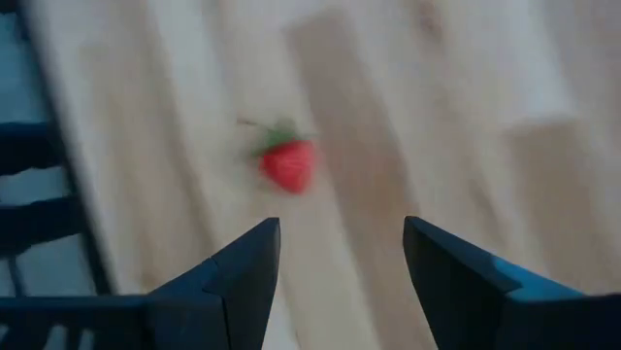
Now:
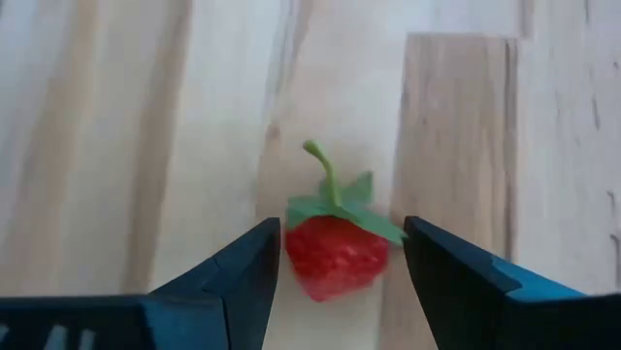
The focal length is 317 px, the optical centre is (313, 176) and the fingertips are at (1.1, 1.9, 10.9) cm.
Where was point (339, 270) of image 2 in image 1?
[297, 174]
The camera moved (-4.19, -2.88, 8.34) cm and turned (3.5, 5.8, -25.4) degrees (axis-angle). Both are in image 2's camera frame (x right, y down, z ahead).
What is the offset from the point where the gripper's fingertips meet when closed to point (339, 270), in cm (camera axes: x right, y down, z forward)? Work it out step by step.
Match in image 1: (297, 174)
Lens distortion: small
Without the rotation = (297, 174) rotated by (-3.5, -5.8, 25.4) degrees = (264, 179)
Shift in y = 179 - 270 = -91 px
Pixels from centre = 179 - 176 = 3 px
Depth = (focal length * move down - pixels from centre * move ahead) / shift = (317 * (-2.88) - 3 * 8.34) / (-91) = (-912.96 - 25.02) / (-91) = -937.98 / (-91) = 10.3 cm
Right of the camera = (x - centre x) * depth / focal length = (339 - 313) * 10.3 / 317 = 0.8 cm
Down from the camera = (y - centre y) * depth / focal length = (270 - 176) * 10.3 / 317 = 3.1 cm
From the fingertips = (right, down, depth) - fingertips = (0.8, 3.1, 10.3) - (1.1, 1.9, 10.9) = (-0.3, 1.2, -0.6) cm
Between the fingers? yes
